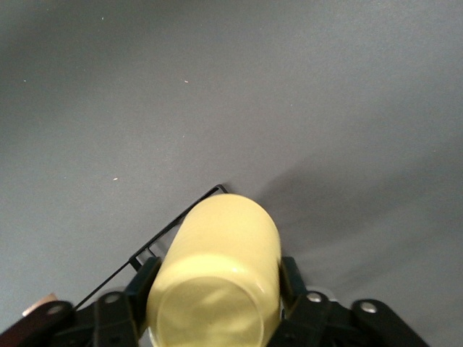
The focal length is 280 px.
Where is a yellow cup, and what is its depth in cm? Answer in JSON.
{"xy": [218, 275], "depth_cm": 11.5}
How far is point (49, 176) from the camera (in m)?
0.314
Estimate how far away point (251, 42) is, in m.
0.271
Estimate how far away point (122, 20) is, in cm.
28.5
